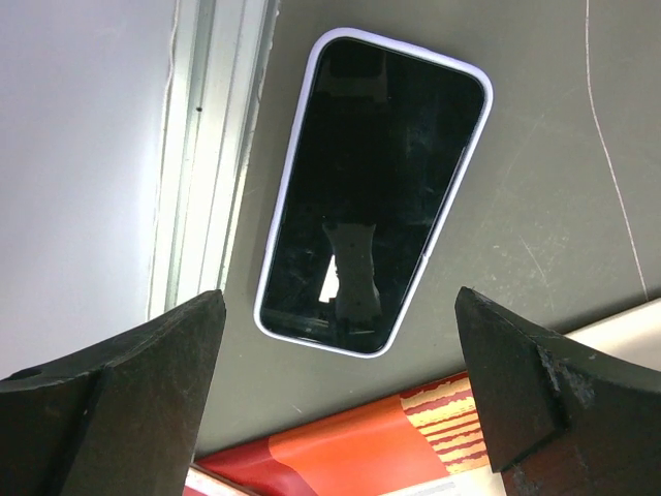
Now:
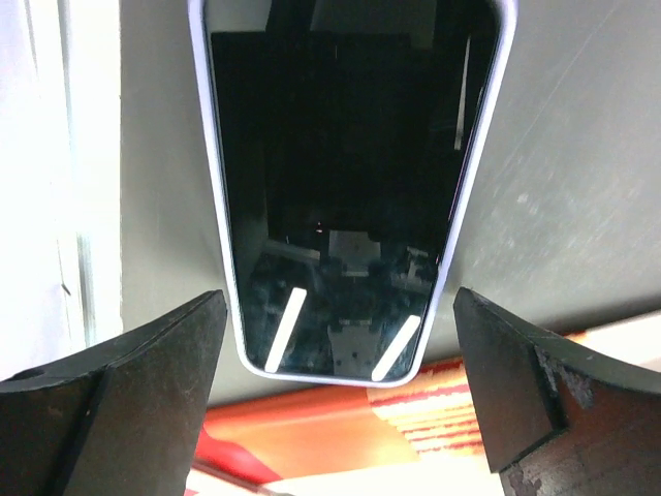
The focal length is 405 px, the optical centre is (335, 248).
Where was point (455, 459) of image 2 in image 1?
[475, 470]
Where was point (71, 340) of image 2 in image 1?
hidden
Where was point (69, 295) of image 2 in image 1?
hidden
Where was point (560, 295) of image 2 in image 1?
[533, 313]
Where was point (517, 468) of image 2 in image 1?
on the gripper
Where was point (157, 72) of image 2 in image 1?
[267, 181]
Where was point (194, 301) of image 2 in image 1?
on the gripper
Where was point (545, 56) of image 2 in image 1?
[496, 163]
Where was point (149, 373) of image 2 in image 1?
on the gripper
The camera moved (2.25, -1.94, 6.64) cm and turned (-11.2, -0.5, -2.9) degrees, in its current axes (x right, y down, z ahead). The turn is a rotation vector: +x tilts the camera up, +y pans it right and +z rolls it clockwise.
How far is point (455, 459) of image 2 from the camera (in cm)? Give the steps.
Same point in image 1: (475, 470)
Lens distortion: small
Corrected for the turn = (475, 470) rotated by (11.2, 0.5, 2.9) degrees = (459, 383)
Shift in y = 383 - 459 = -76 px
Pixels from centre = 383 - 248 = 135 px
Depth = (focal length * move down - pixels from centre * move ahead) / shift = (405 * (-1.94) - 135 * 6.64) / (-76) = (-785.7 - 896.4) / (-76) = -1682.1 / (-76) = 22.1 cm
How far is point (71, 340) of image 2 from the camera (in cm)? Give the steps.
Same point in image 1: hidden, so can't triangulate
Estimated depth ≈ 27.0 cm
